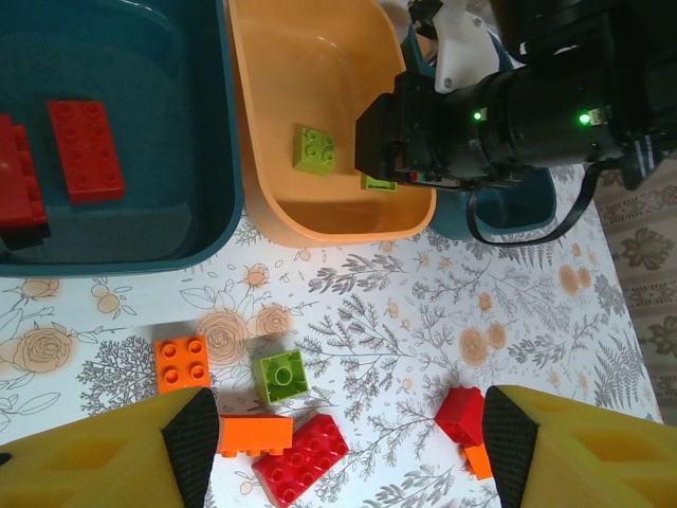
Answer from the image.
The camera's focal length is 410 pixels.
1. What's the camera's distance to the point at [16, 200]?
228 mm from the camera.
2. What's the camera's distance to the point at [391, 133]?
268 mm from the camera.
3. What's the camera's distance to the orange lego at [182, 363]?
264 mm from the camera.
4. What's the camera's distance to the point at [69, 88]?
286 mm from the camera.
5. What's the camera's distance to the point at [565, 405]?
77 mm from the camera.
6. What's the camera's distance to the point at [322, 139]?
364 mm from the camera.
